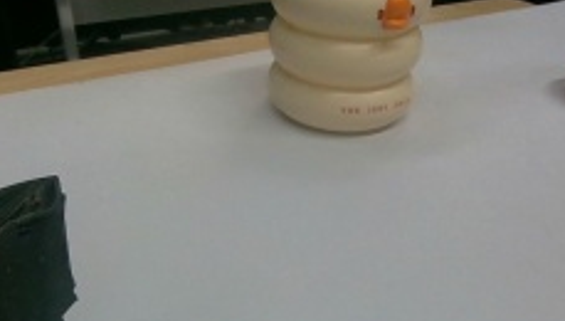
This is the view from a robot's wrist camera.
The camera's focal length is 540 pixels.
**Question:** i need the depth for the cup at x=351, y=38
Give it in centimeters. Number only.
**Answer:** 32.3

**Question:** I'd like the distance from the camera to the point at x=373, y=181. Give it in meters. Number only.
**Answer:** 0.314

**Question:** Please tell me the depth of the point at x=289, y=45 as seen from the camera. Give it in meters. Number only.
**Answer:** 0.342

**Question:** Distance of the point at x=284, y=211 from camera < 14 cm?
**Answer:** No.

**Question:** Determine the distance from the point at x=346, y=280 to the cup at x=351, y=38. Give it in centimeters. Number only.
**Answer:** 15.1

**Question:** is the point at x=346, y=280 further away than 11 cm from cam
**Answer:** Yes.

